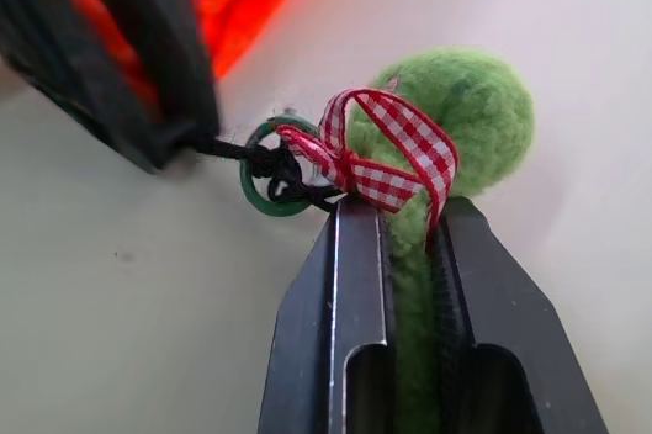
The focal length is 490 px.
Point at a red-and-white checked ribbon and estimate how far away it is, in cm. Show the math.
Position in the image: (385, 185)
Edge pixels: (349, 191), (396, 95)
Size in the image = sqrt((396 - 349)^2 + (191 - 95)^2) = 107 px
Physical size: about 1.9 cm
Depth = focal length * physical size / size in the image = 490 * 1.9 / 107 = 8.7 cm
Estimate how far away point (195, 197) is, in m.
0.117
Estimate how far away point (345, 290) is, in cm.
6.3
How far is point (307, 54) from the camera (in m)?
0.138
